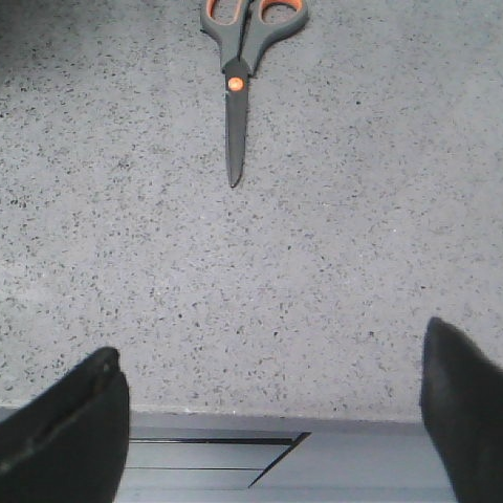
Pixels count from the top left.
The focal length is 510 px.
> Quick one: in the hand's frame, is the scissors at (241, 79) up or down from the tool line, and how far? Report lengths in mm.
Up 49 mm.
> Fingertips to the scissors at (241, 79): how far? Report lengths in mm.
280 mm.
